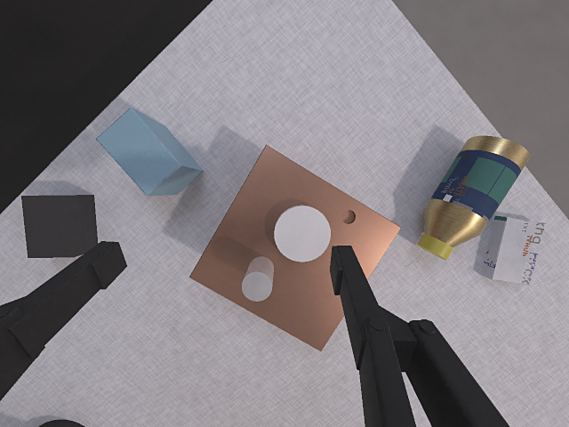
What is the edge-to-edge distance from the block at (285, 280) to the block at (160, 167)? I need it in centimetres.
5.2

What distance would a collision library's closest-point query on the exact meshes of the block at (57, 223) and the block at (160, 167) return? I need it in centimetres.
6.9

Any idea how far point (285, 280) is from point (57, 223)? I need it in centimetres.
22.7

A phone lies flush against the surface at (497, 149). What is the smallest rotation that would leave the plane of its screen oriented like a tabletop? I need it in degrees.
32

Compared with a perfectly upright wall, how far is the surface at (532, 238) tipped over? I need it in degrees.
90

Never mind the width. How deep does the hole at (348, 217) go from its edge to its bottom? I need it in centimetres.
0.6

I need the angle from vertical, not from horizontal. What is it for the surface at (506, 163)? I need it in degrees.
84

